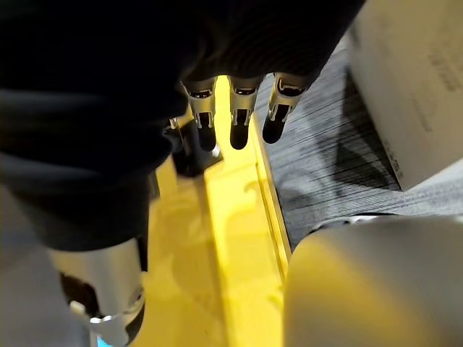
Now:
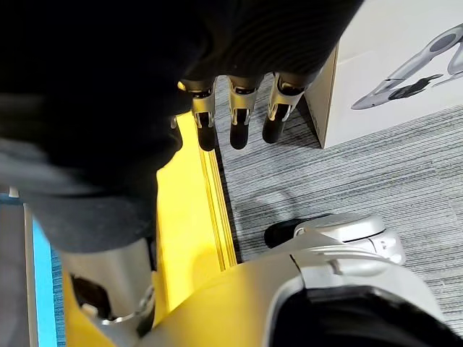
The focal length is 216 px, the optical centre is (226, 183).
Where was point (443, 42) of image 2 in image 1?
out of view
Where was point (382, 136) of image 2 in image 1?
out of view
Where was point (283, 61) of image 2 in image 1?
on the gripper
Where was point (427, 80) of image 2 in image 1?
out of view
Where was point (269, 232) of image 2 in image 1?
hidden
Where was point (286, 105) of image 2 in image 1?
on the gripper
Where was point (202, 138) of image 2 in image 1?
on the gripper
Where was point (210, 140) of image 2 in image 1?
on the gripper
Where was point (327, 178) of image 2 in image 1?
hidden
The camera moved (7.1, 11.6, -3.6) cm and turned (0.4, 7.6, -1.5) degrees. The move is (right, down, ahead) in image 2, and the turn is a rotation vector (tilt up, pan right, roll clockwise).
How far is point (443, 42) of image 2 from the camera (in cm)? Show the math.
Match in image 1: out of view, so can't triangulate
Depth by eye ≈ 23.5 cm
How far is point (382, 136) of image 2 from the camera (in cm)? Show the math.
Match in image 1: out of view, so can't triangulate
Depth by eye ≈ 48.4 cm
